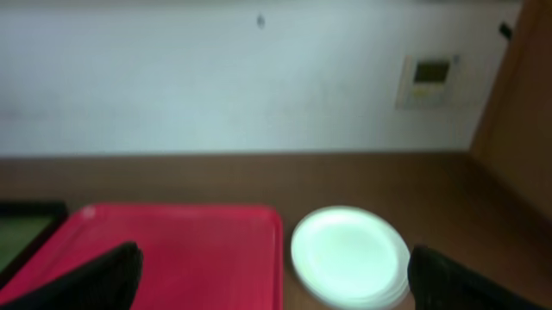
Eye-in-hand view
[INFO] the round white plate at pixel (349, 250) L/R of the gripper: right
[INFO] remaining stroke from fingertips to the round white plate (mm): 293
